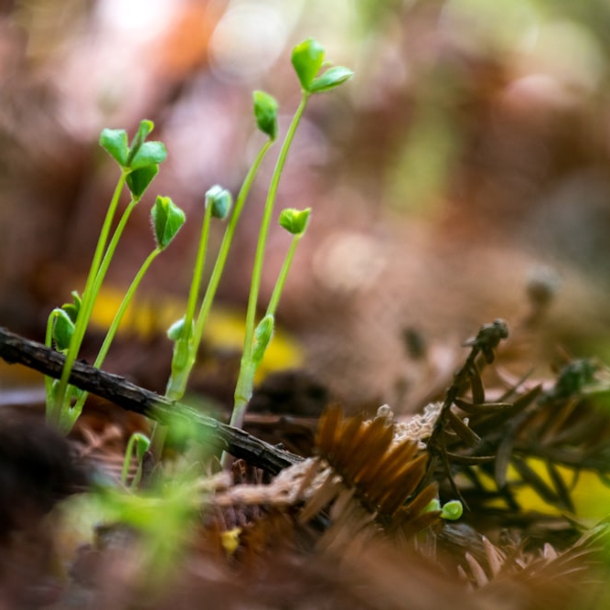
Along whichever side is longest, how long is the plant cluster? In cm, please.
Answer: 6.8 centimetres
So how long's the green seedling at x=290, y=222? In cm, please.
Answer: 5.8 centimetres
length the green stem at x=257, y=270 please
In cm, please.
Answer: 5.1 centimetres
